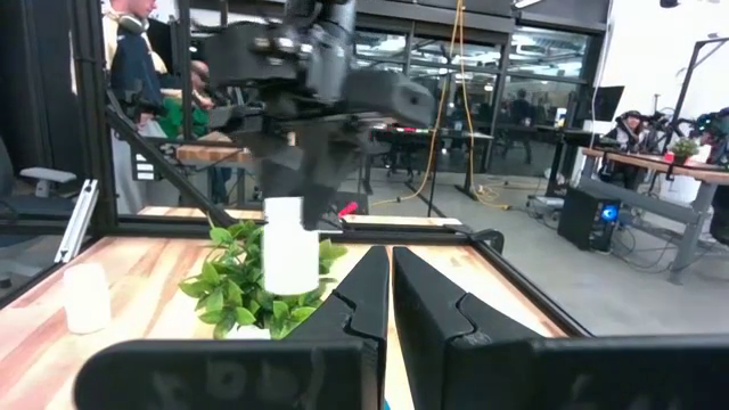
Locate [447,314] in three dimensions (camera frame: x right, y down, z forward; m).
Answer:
(0.015, 0.020, 0.066)

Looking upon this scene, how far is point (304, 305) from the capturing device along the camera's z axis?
33.9 cm

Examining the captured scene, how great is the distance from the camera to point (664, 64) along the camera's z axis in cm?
397.8

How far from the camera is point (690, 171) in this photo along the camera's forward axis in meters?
2.565

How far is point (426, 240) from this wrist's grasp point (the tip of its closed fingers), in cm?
69.3

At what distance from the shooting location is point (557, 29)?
4.710m

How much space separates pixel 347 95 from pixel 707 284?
364.8 cm

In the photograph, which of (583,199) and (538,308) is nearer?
(538,308)

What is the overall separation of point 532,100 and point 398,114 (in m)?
5.370

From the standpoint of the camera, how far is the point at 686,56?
12.522 ft

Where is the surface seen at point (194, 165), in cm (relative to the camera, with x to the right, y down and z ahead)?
(-75.3, -16.1, 164.3)

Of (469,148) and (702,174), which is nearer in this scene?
(702,174)

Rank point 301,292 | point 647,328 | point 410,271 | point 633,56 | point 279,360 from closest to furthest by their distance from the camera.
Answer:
point 279,360 → point 410,271 → point 301,292 → point 647,328 → point 633,56

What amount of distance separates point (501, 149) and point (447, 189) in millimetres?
990

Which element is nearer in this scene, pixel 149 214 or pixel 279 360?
pixel 279 360

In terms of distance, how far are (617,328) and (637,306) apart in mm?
390

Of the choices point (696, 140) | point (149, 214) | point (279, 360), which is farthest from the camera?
point (696, 140)

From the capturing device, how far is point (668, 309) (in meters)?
2.305

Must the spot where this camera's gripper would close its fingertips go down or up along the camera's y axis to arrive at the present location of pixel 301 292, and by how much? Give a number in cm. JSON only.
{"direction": "down", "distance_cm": 5.5}

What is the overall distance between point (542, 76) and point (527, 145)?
908 millimetres

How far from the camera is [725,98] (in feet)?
10.922

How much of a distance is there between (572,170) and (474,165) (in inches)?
52.50

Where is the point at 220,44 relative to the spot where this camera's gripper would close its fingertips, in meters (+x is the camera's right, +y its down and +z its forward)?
(-0.104, -0.121, 0.130)

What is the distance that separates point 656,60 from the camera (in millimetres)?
4057

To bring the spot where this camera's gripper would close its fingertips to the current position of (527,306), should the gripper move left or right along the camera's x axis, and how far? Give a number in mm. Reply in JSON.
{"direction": "right", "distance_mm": 245}

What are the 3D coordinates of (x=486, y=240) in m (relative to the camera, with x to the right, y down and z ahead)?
(0.262, 0.083, 0.780)

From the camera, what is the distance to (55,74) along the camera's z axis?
2.801m
